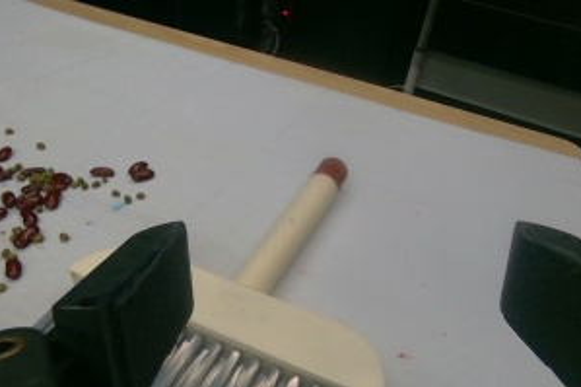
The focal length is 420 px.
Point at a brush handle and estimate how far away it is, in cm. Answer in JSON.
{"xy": [296, 224], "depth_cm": 26.2}
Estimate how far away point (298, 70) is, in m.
0.52
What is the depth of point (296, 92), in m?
0.44
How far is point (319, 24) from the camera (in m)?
1.79
